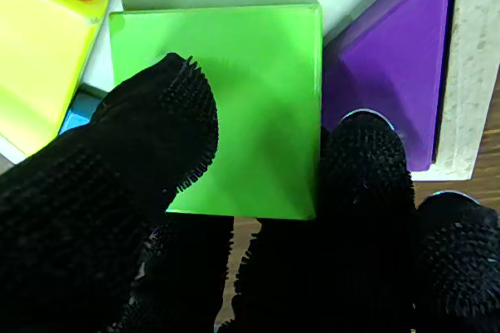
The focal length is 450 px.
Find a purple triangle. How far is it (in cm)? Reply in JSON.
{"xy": [394, 59], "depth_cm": 9.7}
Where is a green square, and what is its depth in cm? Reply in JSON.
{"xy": [235, 92], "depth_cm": 10.8}
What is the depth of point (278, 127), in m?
0.109
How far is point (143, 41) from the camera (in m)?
0.105
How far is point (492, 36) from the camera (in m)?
0.089
